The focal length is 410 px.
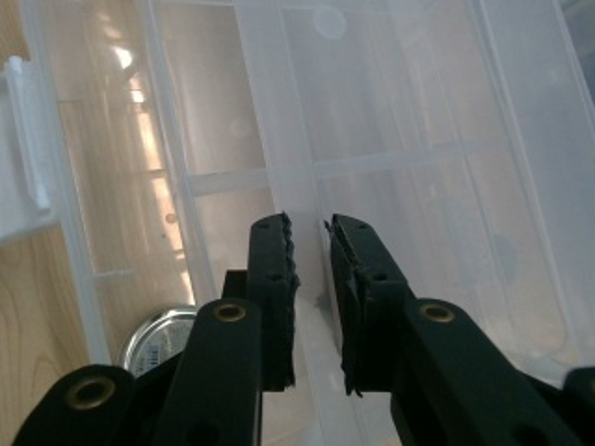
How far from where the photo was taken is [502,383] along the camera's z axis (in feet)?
0.184

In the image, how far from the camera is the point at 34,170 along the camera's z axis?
0.146 meters

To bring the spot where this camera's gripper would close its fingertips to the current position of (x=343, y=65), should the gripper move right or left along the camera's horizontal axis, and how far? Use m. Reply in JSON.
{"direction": "right", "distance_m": 0.019}

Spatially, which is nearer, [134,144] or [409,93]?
[409,93]

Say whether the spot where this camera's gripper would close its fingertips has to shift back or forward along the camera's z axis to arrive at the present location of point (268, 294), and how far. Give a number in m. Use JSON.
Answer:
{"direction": "back", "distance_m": 0.035}

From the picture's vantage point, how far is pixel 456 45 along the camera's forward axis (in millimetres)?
228

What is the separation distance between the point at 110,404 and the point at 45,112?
14.0 cm

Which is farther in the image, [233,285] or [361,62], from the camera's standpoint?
[361,62]

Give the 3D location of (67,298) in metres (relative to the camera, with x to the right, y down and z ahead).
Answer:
(-0.133, 0.044, 0.225)

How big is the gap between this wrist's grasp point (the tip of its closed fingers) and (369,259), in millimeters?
29

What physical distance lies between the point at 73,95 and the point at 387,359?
0.838 ft

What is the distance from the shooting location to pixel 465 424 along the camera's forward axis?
0.166 ft

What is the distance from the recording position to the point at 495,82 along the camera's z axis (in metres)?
0.235

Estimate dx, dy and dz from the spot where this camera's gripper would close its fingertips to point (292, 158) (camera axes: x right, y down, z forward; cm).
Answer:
(-0.4, -2.9, 2.9)

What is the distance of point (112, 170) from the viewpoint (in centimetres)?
25.0

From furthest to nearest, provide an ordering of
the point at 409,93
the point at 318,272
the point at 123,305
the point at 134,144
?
the point at 134,144
the point at 123,305
the point at 409,93
the point at 318,272

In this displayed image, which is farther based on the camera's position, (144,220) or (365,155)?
(144,220)

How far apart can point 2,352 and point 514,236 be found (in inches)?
11.23

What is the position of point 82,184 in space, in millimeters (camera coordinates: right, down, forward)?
(-132, -24, 240)

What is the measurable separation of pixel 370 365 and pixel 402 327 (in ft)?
0.040

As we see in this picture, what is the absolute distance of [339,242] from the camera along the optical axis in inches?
3.94

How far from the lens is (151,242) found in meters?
0.252

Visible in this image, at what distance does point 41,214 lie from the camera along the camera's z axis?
15.2cm

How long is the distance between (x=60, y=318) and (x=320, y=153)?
17.4 cm

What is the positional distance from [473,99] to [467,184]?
49mm

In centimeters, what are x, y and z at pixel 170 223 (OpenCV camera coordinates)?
(-8.3, 0.1, 25.9)

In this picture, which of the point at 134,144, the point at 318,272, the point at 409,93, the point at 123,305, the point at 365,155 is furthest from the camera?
the point at 134,144
